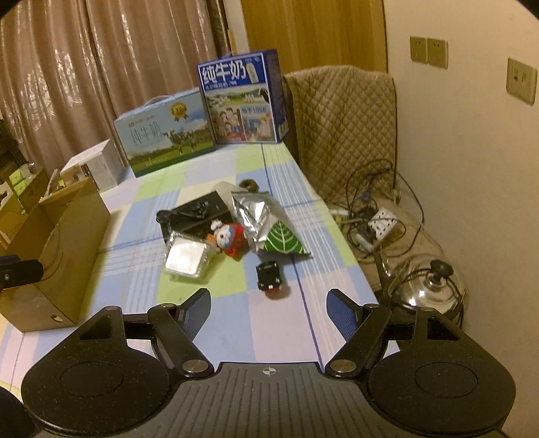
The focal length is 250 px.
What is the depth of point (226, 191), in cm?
50.7
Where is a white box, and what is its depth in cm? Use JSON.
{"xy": [100, 161], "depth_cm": 63.7}
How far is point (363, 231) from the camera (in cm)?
75.4
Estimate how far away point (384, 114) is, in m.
0.787
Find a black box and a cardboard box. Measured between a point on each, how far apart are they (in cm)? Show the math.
Black box: pixel (193, 218), depth ≈ 43.6 cm
Cardboard box: pixel (242, 87), depth ≈ 61.9 cm
Gap in the image plane ≈ 38.8 cm
Depth gap = 61.9 − 43.6 = 18.3 cm
Total distance = √(gap in the image plane² + depth gap²) = √(38.8² + 18.3²) = 42.9 cm
